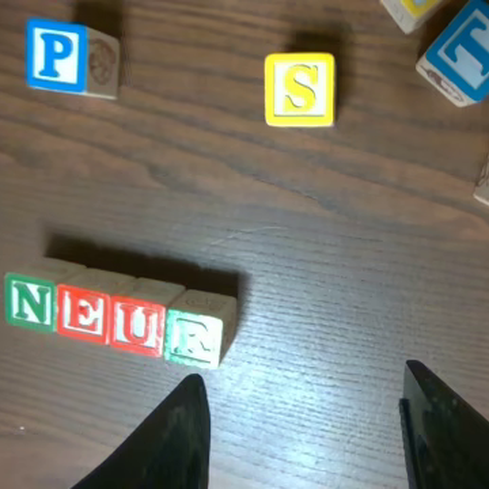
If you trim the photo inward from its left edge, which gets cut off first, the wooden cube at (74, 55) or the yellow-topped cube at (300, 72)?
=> The wooden cube
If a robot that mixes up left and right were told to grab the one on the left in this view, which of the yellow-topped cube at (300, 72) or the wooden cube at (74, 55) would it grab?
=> The yellow-topped cube
